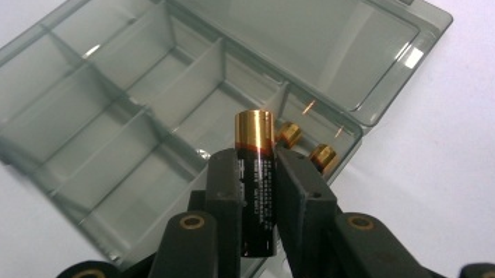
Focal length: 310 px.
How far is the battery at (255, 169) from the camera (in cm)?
10.4
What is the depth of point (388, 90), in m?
0.21
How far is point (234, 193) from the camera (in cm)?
7.9
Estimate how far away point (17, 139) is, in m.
0.17
